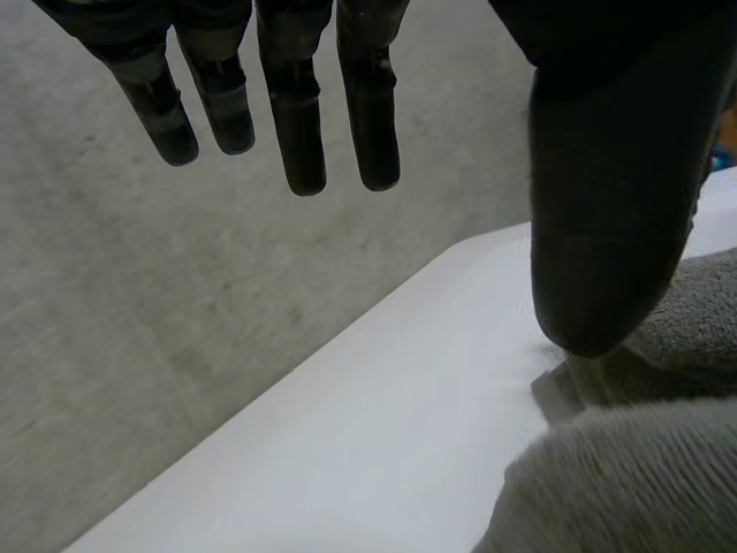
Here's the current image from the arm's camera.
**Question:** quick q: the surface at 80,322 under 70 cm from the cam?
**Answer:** yes

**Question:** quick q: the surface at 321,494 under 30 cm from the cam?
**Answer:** no

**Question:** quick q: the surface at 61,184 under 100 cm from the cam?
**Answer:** yes

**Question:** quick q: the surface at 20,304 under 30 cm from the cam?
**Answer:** no

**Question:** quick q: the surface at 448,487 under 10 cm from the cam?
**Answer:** no

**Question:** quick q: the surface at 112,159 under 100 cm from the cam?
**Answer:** yes

